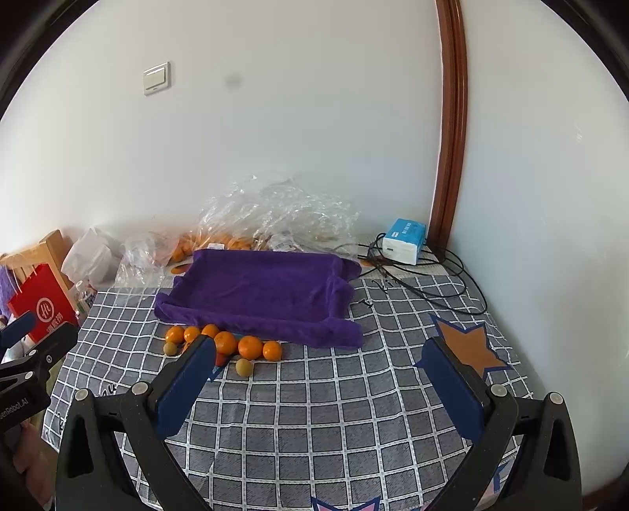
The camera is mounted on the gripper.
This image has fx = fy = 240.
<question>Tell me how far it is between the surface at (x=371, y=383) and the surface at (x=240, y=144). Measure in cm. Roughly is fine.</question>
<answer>60 centimetres</answer>
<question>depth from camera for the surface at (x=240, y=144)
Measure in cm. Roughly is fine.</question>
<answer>54 centimetres</answer>
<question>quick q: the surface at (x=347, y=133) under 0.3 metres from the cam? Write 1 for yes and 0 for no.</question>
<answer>0</answer>
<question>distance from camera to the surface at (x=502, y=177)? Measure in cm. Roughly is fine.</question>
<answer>40 centimetres</answer>
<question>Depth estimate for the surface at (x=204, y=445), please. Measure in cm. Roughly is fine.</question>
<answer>23 centimetres</answer>
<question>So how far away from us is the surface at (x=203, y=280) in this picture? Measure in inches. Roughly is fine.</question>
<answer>20 inches</answer>
